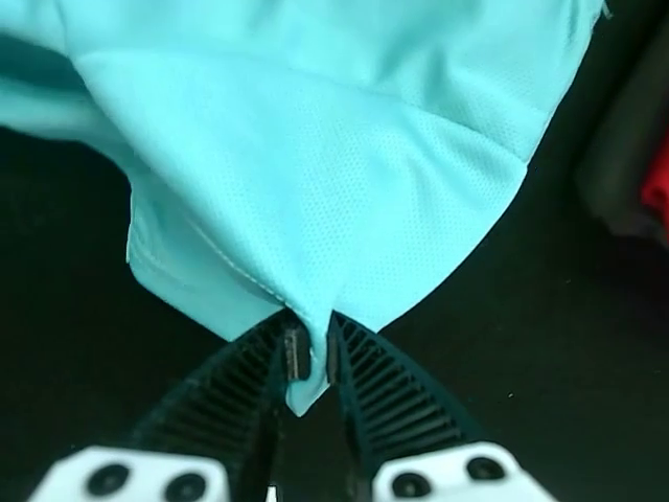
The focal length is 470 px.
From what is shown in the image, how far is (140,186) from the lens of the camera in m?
0.182

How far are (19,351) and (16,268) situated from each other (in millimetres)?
43

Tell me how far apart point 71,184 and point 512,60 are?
18.6cm

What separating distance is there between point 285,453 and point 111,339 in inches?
4.15

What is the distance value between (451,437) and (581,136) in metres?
0.166

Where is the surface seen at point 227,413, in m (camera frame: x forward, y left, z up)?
(0.091, 0.023, -0.031)

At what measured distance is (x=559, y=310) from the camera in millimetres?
230

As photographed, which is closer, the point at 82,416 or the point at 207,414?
the point at 207,414

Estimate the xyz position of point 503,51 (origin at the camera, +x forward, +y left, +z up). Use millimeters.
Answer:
(172, -57, 73)

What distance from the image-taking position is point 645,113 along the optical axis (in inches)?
7.23

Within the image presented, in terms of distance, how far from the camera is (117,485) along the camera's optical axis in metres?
0.071

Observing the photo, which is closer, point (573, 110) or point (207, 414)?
point (207, 414)

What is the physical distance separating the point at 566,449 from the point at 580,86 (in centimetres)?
18.5

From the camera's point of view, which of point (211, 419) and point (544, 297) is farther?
point (544, 297)

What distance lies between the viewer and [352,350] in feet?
0.372

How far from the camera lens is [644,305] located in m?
0.230

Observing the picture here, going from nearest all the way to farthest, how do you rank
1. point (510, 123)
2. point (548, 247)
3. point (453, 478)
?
point (453, 478)
point (510, 123)
point (548, 247)

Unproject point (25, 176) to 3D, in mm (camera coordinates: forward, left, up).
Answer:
(202, 137, 32)

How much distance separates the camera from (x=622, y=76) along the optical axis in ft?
0.646

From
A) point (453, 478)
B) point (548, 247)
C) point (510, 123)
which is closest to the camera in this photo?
point (453, 478)

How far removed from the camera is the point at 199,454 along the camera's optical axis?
8.1 centimetres

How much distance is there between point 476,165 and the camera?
0.171 metres
